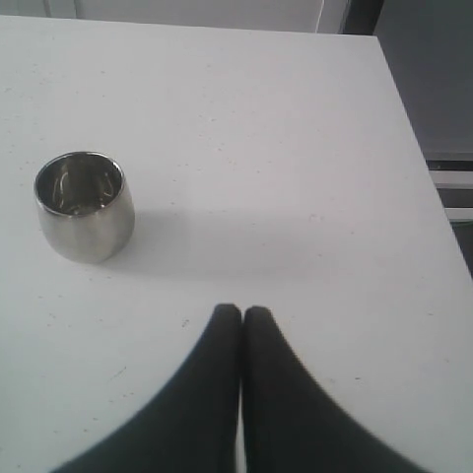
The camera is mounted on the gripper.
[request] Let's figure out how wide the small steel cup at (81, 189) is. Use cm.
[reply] 7.1 cm.
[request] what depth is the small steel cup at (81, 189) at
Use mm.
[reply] 416 mm.
